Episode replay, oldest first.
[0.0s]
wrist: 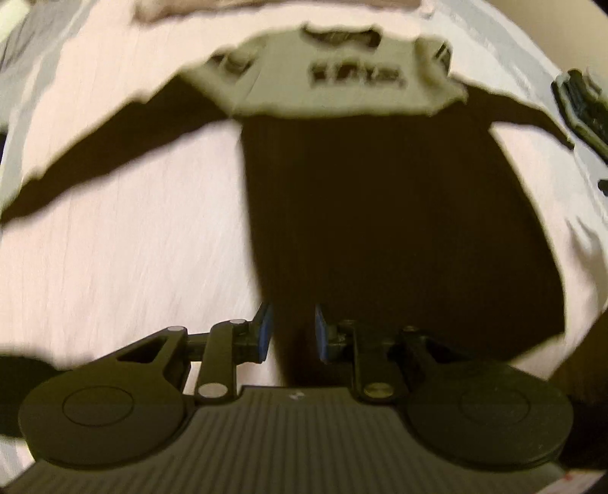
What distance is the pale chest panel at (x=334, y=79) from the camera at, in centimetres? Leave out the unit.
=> 36.7
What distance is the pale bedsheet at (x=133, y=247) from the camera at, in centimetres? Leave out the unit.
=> 25.0
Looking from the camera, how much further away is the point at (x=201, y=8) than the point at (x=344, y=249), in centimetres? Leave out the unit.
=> 14.3
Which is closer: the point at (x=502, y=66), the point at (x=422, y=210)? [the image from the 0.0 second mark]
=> point at (x=422, y=210)
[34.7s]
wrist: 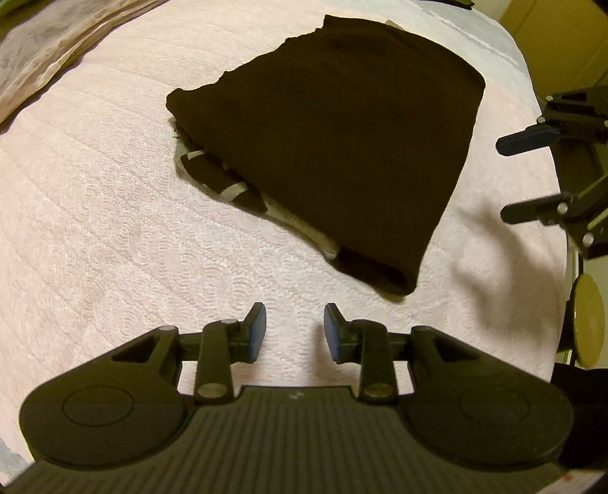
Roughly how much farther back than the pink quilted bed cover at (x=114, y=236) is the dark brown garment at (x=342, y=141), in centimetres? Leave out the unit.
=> 4.6
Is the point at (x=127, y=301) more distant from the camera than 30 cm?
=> no
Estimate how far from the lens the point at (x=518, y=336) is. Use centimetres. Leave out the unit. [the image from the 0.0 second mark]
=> 24.5
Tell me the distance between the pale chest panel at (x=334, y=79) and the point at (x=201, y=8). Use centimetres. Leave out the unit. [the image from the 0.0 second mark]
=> 35.0
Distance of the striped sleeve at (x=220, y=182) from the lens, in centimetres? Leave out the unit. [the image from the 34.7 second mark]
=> 23.1
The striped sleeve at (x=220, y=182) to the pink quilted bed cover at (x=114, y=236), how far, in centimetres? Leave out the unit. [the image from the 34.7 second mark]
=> 10.5
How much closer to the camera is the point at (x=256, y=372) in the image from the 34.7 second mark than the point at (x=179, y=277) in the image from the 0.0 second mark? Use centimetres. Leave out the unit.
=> 6.1
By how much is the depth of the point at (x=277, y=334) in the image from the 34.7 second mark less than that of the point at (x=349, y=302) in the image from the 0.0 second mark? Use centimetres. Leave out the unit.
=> 5.2
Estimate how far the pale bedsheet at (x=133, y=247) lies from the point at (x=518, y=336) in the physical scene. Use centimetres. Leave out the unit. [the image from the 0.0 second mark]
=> 44.0
